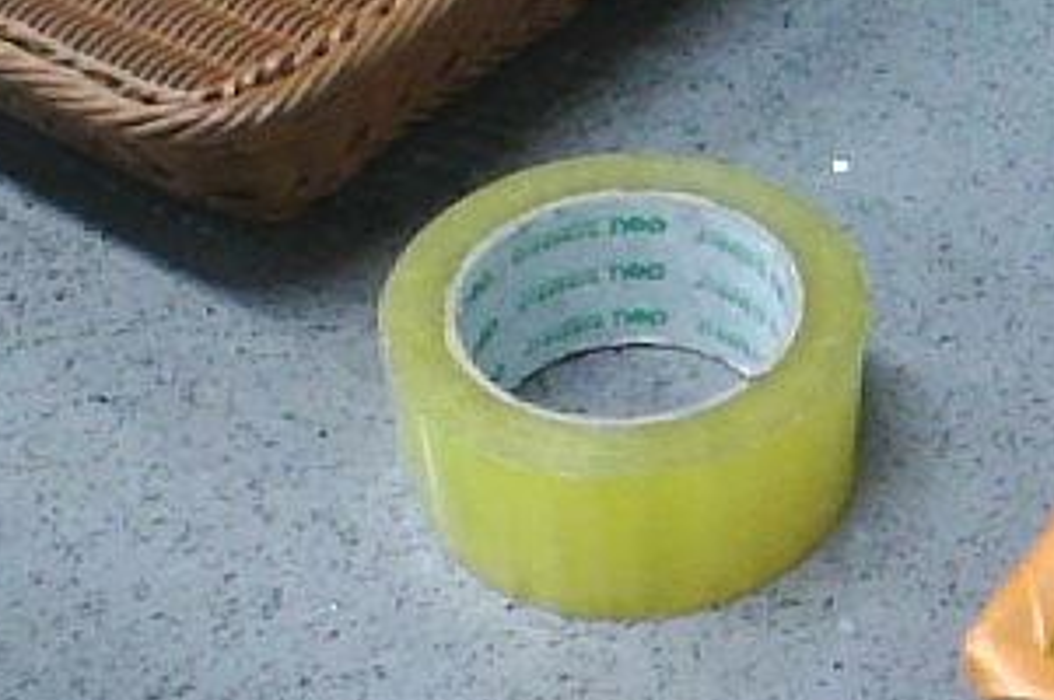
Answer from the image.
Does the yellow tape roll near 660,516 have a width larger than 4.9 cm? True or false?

true

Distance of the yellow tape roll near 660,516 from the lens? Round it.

0.37 m

